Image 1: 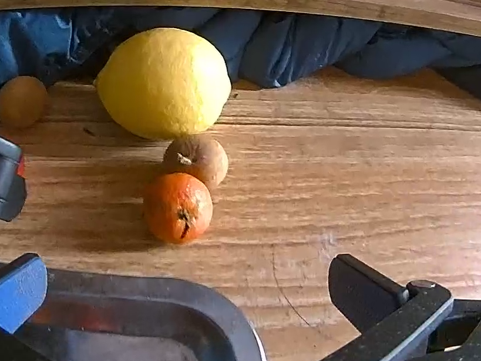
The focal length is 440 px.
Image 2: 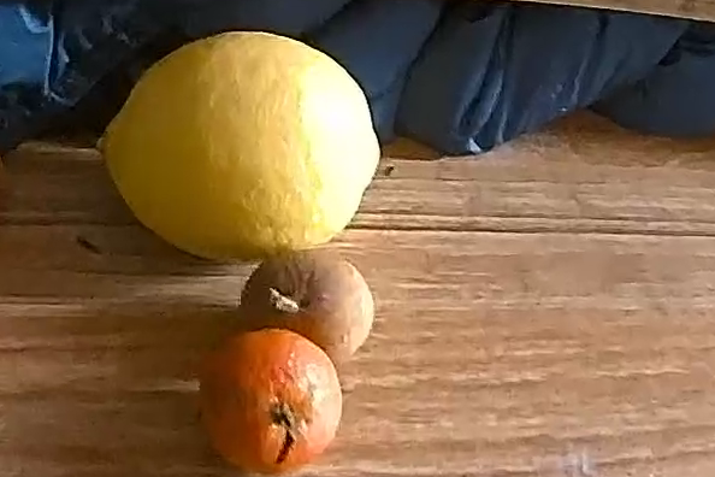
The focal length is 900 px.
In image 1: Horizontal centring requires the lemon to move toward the right.
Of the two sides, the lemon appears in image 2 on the left.
